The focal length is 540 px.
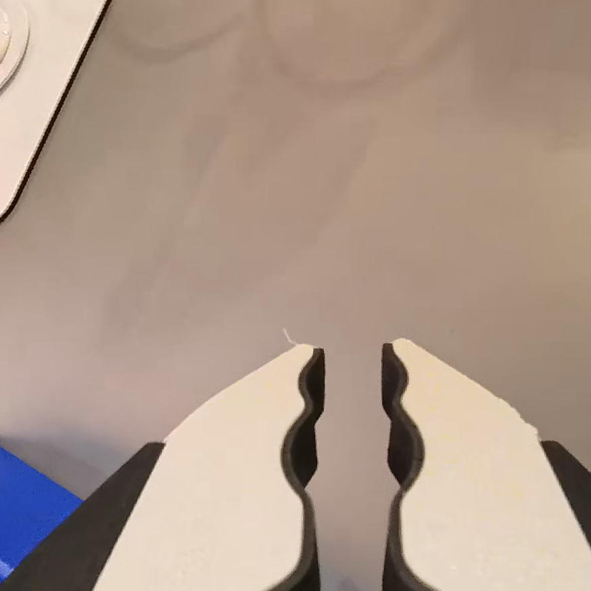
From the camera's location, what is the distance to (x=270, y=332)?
26.6 centimetres

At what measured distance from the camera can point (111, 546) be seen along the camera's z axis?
73mm

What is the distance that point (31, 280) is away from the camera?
33.9 cm

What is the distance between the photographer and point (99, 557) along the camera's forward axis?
0.071 meters

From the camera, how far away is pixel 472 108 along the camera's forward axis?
0.868 feet

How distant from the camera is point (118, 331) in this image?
30.2 centimetres
